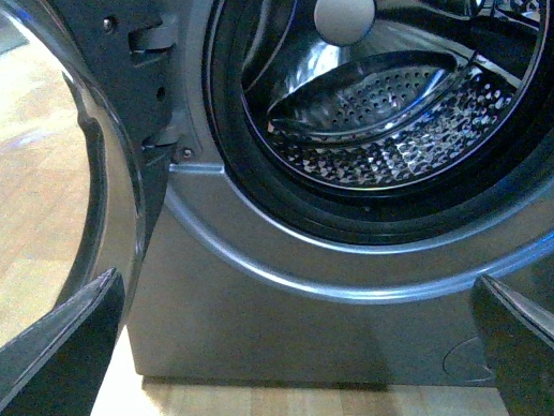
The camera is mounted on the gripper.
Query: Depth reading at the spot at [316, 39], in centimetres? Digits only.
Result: 78.8
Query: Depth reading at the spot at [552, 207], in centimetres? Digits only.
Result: 46.4
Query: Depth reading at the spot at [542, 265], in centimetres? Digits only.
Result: 49.6
